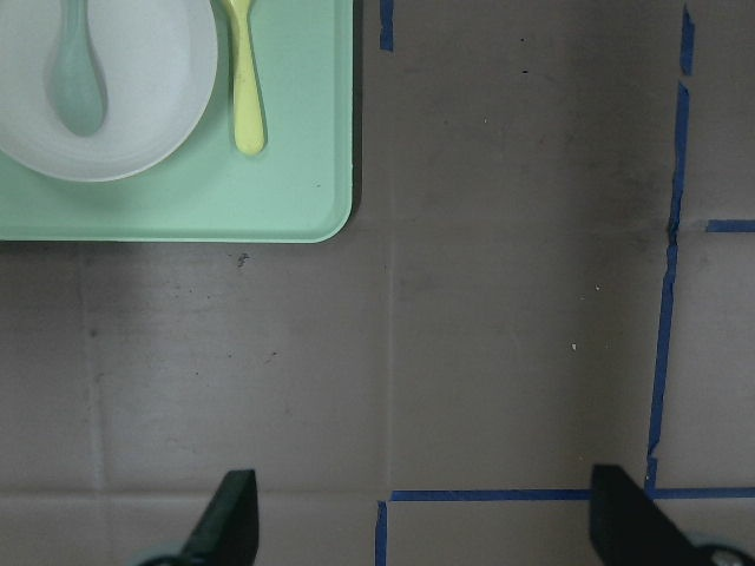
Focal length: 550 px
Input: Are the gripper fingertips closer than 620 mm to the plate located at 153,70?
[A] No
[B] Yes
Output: B
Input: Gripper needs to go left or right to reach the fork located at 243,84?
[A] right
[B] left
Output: B
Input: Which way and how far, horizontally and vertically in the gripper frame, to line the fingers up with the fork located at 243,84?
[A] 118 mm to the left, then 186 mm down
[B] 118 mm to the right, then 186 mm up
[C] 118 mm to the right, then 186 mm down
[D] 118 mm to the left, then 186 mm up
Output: D
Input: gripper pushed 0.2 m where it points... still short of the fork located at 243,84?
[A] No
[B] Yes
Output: B
